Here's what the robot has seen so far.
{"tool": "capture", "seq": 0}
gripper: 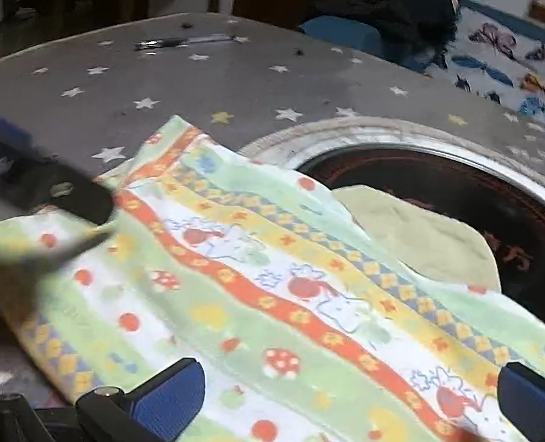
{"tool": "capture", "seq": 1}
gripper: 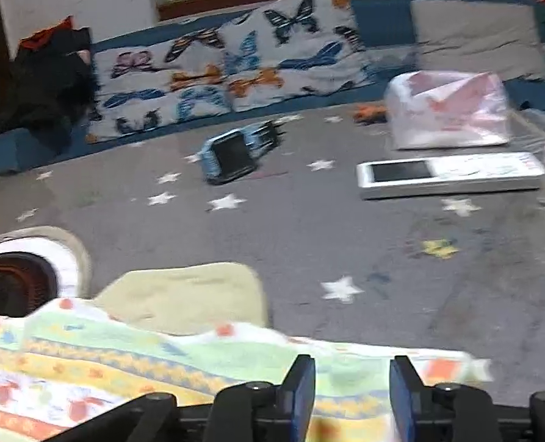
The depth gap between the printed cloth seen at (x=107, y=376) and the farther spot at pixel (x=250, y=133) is 9.7 inches.
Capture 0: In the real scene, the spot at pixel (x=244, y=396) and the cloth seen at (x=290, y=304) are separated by 1.9 inches, point to point.
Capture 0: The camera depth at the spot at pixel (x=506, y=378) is 4.2 inches.
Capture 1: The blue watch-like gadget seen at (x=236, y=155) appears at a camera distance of 16.9 inches.
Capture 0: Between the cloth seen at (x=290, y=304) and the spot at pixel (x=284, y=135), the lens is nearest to the cloth seen at (x=290, y=304).
